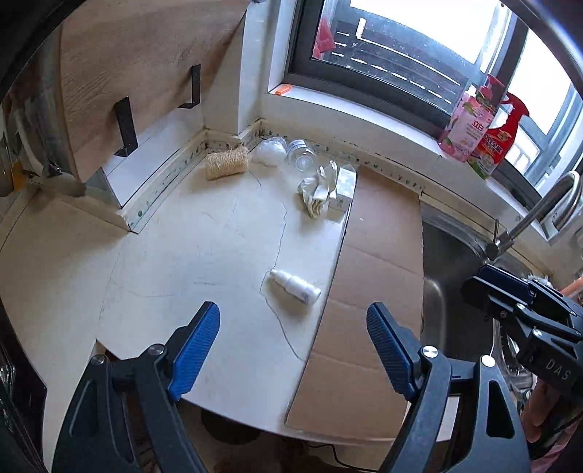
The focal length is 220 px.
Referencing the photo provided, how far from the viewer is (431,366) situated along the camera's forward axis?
0.062 meters

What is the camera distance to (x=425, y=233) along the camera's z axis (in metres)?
0.479

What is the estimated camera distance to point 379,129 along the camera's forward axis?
419mm

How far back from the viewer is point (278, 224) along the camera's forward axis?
35.7 cm

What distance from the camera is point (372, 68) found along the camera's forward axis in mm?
423

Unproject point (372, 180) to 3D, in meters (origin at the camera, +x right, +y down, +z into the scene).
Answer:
(0.179, -0.142, 0.450)

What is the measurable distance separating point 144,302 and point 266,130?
45.0 centimetres

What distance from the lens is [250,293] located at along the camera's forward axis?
0.949 ft

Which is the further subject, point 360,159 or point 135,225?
point 360,159

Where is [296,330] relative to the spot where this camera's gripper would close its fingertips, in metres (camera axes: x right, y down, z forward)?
(0.009, 0.073, 0.140)

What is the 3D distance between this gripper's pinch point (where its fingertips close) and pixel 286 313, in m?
0.160

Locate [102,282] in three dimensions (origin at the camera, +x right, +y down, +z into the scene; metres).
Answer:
(-0.286, 0.056, 0.252)

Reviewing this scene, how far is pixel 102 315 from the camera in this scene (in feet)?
0.744

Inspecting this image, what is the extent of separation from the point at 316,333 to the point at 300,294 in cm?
5.6

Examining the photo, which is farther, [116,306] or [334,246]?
[334,246]

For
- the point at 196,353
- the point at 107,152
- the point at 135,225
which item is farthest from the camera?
the point at 135,225

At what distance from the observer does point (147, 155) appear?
296mm

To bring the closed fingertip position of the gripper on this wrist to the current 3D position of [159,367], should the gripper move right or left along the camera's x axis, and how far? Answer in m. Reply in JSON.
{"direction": "left", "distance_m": 0.050}

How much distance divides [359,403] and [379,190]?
15.53 inches

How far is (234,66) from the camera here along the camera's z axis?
0.973 feet

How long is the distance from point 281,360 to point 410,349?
0.207 metres

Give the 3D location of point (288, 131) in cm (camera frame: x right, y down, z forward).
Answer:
(-0.5, -26.9, 48.0)

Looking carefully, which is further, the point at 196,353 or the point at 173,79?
the point at 173,79

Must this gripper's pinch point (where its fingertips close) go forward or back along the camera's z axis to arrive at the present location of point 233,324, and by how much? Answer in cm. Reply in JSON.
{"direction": "forward", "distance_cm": 13.3}

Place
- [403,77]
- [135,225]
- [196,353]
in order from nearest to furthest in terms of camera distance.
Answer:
[196,353]
[135,225]
[403,77]

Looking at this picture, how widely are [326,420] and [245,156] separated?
42.7cm

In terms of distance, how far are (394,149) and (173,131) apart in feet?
1.532
